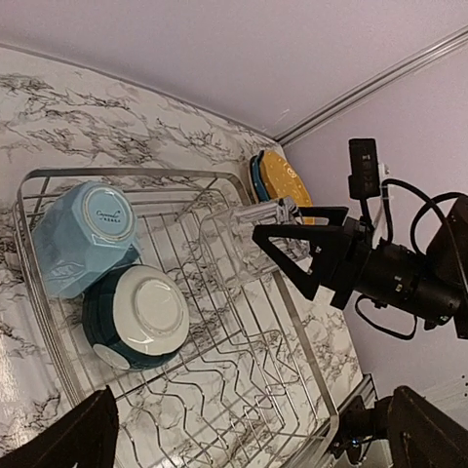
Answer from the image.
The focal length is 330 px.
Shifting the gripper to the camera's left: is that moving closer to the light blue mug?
yes
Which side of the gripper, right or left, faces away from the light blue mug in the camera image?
right
